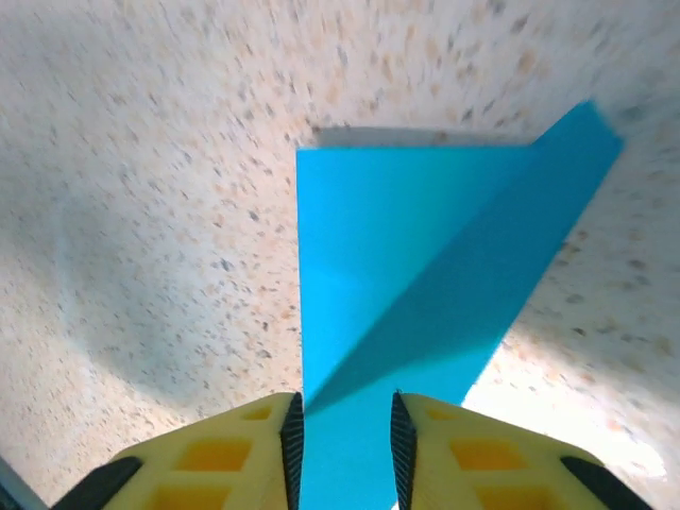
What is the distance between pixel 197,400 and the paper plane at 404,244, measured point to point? The direct distance between pixel 197,400 and the paper plane at 404,244 works out to 13.3 centimetres.
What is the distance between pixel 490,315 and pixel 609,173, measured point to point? The direct distance between pixel 490,315 and pixel 609,173 works out to 4.4 centimetres.
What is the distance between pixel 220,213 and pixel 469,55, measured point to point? The direct distance between pixel 220,213 and pixel 469,55 works out to 10.3 centimetres.
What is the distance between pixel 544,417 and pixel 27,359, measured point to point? The direct distance between pixel 544,417 and pixel 27,359 works out to 34.2 centimetres.
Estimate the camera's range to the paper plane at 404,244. The paper plane at 404,244 has a depth from the camera of 11.9 centimetres.
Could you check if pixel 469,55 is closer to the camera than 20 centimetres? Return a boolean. True
